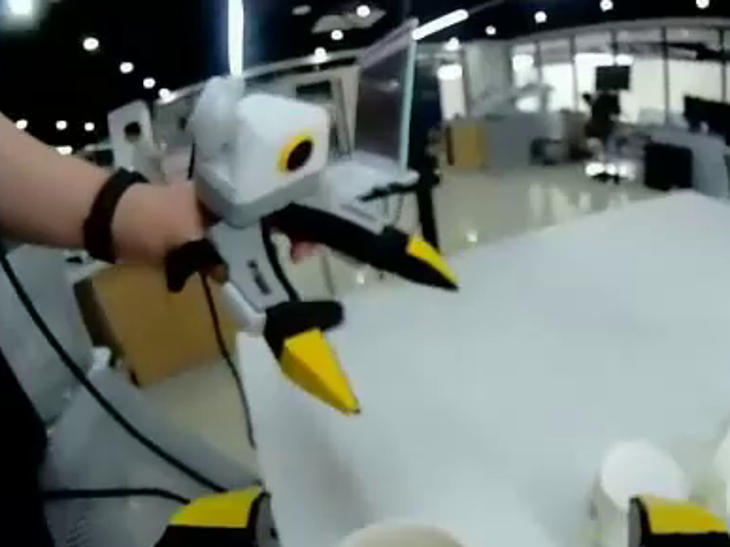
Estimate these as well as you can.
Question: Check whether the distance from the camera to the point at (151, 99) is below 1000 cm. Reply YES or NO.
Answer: YES

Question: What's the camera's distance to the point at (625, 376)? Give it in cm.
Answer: Around 31.9 cm.

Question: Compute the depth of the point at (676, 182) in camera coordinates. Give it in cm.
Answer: I'd say 315.7 cm.

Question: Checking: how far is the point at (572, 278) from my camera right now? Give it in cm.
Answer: Somewhere near 52.4 cm.

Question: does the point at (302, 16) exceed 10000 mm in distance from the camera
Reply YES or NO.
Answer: NO

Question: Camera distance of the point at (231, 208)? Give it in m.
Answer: The camera is 0.231 m from the point at (231, 208).

